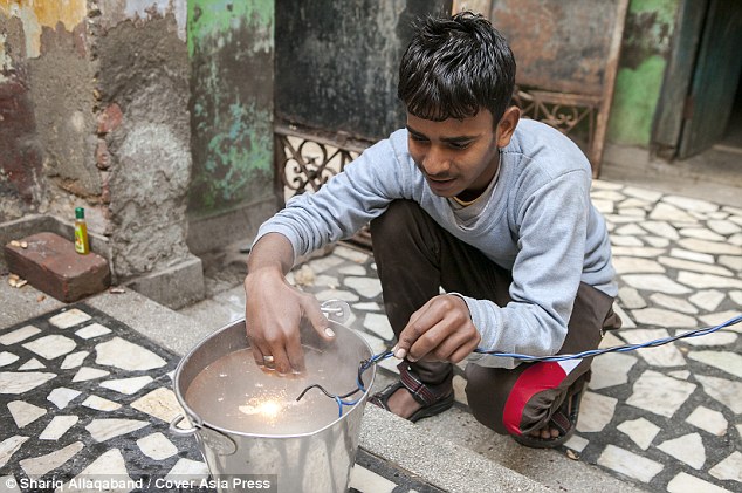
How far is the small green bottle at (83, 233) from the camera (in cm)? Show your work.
Endpoints: (77, 206), (83, 254)
Physical size ≈ 19.8 cm
Apparent size = √((83 - 77)² + (254 - 206)²) = 48 px
Focal length ≈ 670 px
Distance from the camera = focal length × physical size / apparent size = 670 × 19.8 / 48 = 276.4 cm
